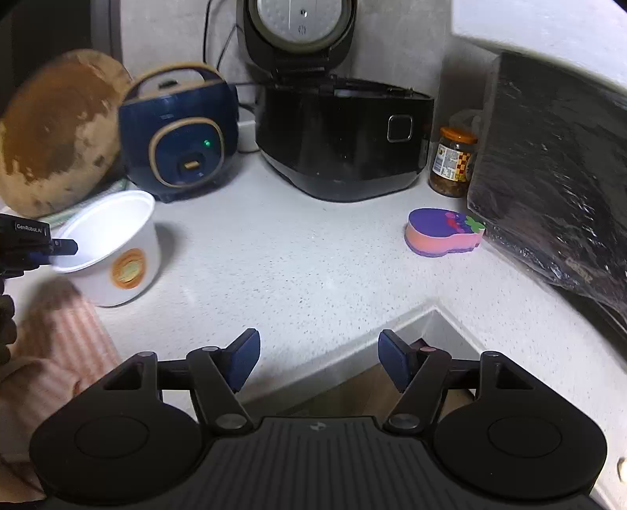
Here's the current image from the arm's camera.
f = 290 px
Farther one, the jar at (452,160) or the foil-wrapped block at (551,176)? Answer in JSON. Answer: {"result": "jar"}
Farther one, the black rice cooker at (342,136) or the surface at (332,478)? Answer in JSON. Answer: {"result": "black rice cooker at (342,136)"}
Farther one, the blue rice cooker at (180,132) or the surface at (130,367)? Answer in JSON. Answer: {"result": "blue rice cooker at (180,132)"}
Farther one, the white counter at (298,267) or the surface at (79,153)? Answer in JSON. Answer: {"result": "surface at (79,153)"}
Farther one, the surface at (547,168) or the surface at (404,178)? Answer in JSON. Answer: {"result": "surface at (404,178)"}
Farther one, the surface at (243,442) or the surface at (103,239)? Answer in JSON. Answer: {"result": "surface at (103,239)"}
